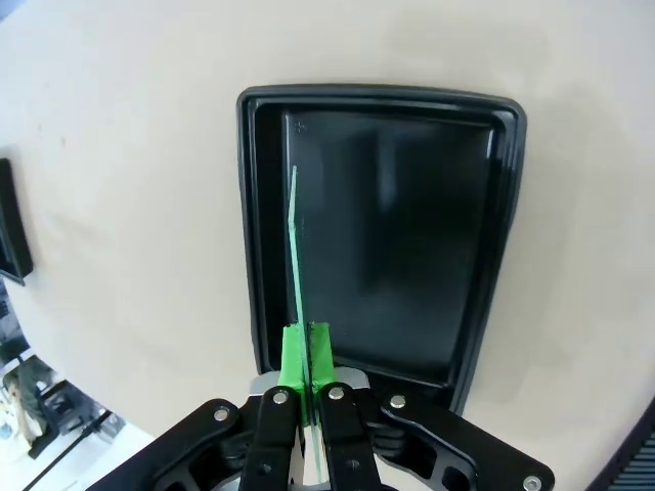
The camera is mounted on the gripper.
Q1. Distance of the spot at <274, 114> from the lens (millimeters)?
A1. 190 mm

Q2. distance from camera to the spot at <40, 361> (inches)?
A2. 76 in

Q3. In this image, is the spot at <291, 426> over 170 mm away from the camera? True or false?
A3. false

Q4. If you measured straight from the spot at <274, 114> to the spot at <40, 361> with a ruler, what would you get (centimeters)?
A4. 273 cm

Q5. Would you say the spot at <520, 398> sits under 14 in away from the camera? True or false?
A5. true

